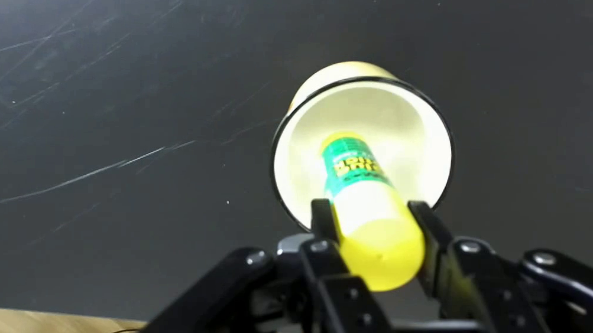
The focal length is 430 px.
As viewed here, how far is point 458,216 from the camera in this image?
13.33 inches

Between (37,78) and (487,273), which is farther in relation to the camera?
(37,78)

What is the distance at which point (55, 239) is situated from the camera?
35.8cm

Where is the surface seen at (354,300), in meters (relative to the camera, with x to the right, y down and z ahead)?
(0.013, 0.030, 0.095)

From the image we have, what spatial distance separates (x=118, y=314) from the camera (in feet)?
1.267

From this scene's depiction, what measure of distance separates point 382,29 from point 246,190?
15.1 centimetres

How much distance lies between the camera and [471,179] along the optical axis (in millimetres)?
326

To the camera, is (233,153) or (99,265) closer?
(233,153)

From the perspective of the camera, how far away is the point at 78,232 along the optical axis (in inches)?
13.94

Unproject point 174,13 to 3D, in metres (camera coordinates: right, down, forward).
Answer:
(-0.080, -0.100, 0.287)

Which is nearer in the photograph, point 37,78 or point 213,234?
point 37,78

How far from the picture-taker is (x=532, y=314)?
3.57 inches

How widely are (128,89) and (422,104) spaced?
203 millimetres

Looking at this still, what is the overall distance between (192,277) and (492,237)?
25.0 centimetres

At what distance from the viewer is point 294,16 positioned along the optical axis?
0.936ft

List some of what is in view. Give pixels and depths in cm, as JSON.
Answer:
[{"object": "pale yellow cup", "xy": [433, 144], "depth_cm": 24.2}, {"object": "paper glue", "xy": [354, 163], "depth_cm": 18.8}]

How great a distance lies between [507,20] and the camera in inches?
11.10

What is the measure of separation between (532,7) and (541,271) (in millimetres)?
224
